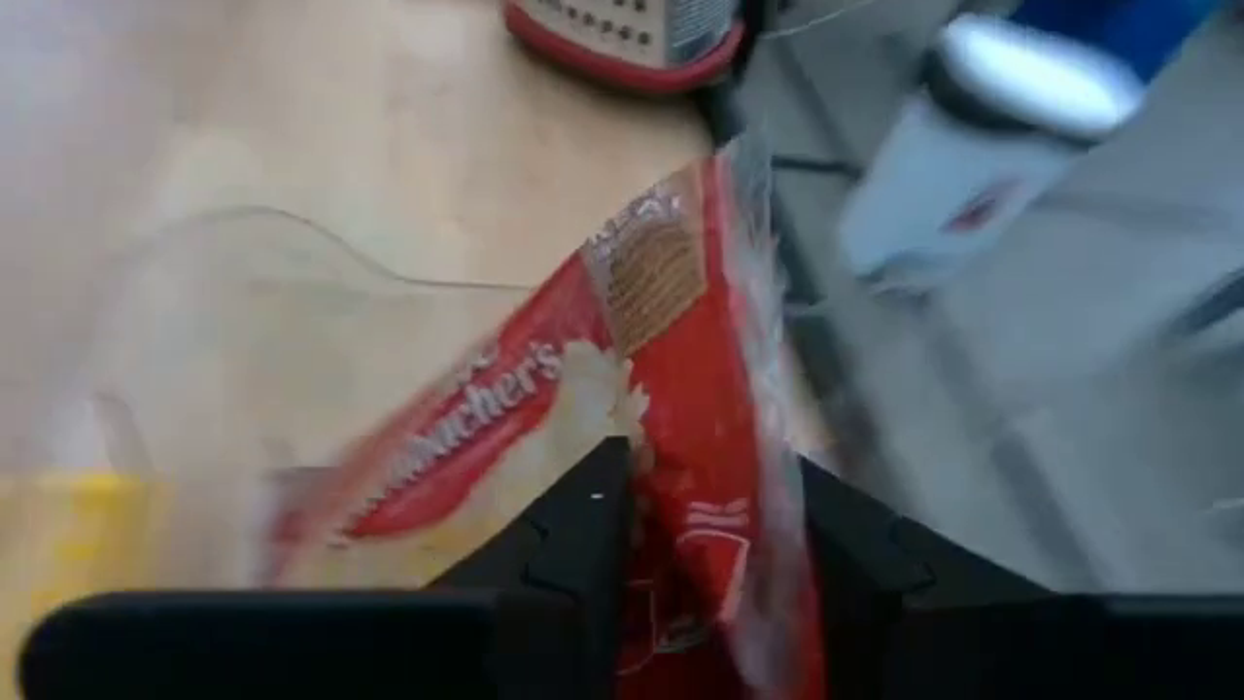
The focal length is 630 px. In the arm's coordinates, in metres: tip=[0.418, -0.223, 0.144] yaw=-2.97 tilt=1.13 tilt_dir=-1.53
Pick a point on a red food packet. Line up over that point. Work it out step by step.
Red food packet: at (636, 352)
Going straight down, the gripper lands at: (686, 462)
Error right in the image ≈ -0.014 m
Error up in the image ≈ 0.007 m
Image right, in the arm's axes = (cos(yaw), sin(yaw)) = (cos(-2.97), sin(-2.97)) = (-0.985, -0.171)
Image up, in the arm's axes = (-sin(yaw), cos(yaw)) = (0.171, -0.985)
Move = error right × image right + error up × image up = -0.014 × (-0.985, -0.171) + 0.007 × (0.171, -0.985) = (0.015, -0.005) m
New position = tip + move = (0.418, -0.223) + (0.015, -0.005) = (0.433, -0.228) m
Length of the move = √(0.015² + (-0.005)²) = 0.016 m
Lined up before the move (within 0.02 m)? 0.016 < 0.02, so yes
